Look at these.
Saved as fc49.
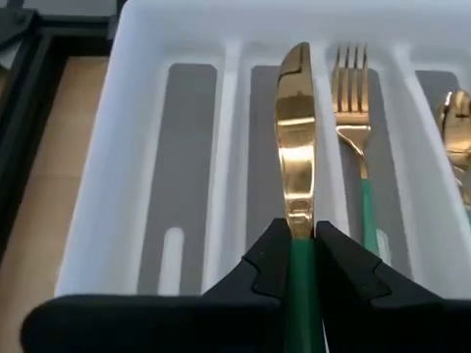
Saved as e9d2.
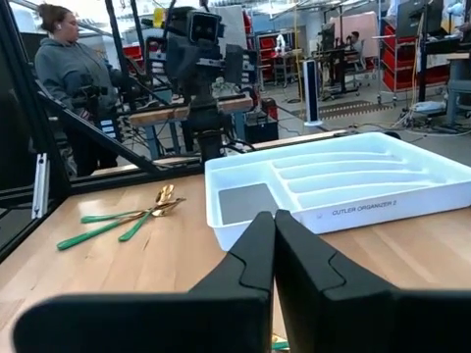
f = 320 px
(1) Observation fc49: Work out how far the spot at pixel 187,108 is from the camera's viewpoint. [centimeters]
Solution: 21.1cm.
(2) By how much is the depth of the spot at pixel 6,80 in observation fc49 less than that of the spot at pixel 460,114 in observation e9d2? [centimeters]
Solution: 326.5cm.
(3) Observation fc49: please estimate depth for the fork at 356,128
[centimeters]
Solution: 19.8cm.
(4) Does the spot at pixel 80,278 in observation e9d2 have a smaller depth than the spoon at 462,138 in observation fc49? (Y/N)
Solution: N.
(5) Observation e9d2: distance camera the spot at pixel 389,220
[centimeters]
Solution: 43.9cm.
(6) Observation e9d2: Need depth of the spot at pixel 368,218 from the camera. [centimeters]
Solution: 43.1cm.
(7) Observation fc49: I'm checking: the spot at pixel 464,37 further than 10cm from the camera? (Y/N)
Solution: Y.
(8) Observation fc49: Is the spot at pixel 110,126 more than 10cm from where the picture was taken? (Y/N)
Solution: Y.
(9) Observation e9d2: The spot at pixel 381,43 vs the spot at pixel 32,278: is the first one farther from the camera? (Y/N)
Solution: Y.
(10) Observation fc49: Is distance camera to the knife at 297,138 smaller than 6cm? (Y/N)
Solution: N.
